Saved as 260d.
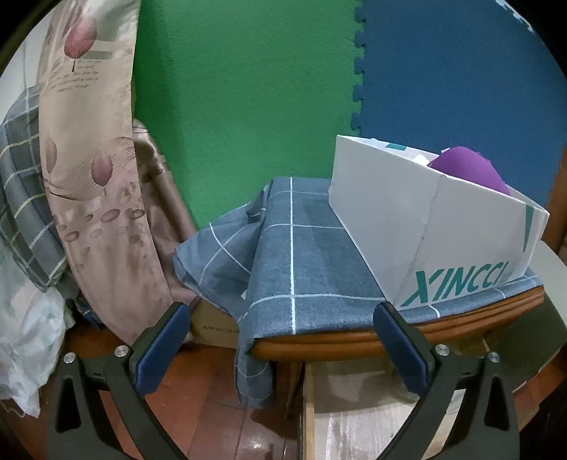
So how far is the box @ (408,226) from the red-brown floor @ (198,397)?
About 63.9 cm, straight-line.
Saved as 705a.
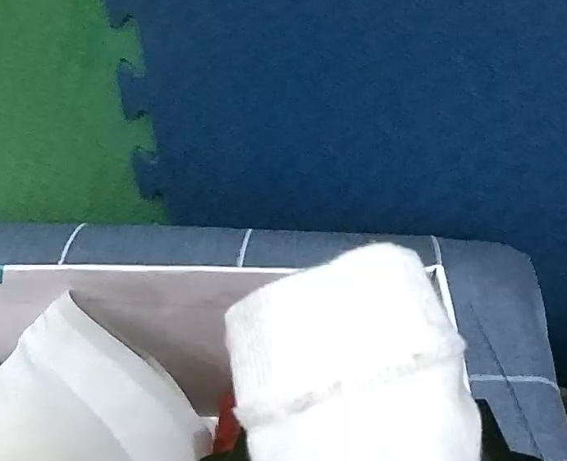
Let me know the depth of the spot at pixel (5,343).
It's about 23.8 cm away.
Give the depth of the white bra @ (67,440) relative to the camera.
I'd estimate 16.8 cm.
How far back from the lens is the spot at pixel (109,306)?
I'd estimate 22.0 cm.
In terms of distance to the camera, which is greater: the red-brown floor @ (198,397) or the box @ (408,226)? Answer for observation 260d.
The farther one is the red-brown floor.
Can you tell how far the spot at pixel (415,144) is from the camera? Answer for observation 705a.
It's 35.8 cm away.
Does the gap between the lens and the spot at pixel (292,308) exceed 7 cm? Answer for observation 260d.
Yes
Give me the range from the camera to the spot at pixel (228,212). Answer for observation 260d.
Its depth is about 54.8 cm.
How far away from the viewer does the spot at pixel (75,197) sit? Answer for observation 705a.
Roughly 46.4 cm.
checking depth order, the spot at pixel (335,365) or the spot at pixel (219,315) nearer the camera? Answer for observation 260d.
The spot at pixel (335,365), it seems.
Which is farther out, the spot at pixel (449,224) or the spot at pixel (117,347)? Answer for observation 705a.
The more distant is the spot at pixel (449,224).
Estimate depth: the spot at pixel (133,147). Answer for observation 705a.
41.3 cm or so.
